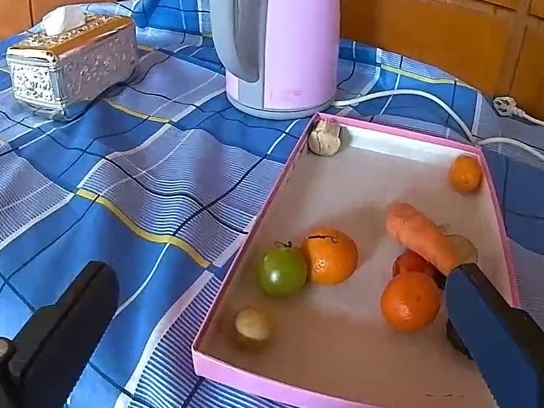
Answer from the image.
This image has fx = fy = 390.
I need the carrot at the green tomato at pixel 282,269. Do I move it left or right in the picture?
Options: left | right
left
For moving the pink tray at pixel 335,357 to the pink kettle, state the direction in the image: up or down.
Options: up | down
up
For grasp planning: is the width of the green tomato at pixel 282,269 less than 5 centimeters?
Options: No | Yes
Yes
